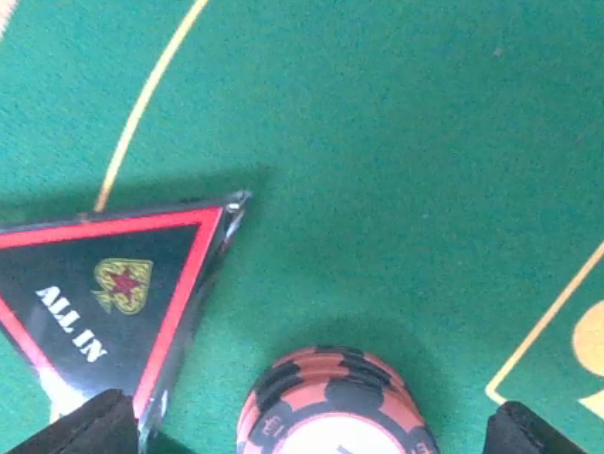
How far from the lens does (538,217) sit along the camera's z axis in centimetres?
11.0

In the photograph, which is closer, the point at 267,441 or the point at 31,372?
the point at 267,441

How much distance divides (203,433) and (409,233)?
0.06 meters

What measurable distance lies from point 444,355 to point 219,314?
4.9 centimetres

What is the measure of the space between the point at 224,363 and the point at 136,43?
0.07 metres

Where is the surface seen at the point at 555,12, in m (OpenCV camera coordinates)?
(0.049, -0.041, 0.106)

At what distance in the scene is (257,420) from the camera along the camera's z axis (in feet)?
0.36

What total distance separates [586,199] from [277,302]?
0.217ft

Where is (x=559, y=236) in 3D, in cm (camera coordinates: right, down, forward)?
(5.1, 0.2, 11.0)

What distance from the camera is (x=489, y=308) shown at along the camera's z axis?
0.11 m

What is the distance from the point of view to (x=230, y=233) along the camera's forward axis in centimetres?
11.4

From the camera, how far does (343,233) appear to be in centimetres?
11.6

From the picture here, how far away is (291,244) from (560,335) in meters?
0.06

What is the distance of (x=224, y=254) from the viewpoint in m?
0.12

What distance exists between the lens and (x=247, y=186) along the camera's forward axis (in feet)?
0.39

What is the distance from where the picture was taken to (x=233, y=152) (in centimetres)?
11.7

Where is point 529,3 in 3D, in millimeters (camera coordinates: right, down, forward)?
(44, -43, 106)

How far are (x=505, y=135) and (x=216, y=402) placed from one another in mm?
83

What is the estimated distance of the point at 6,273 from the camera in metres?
0.12
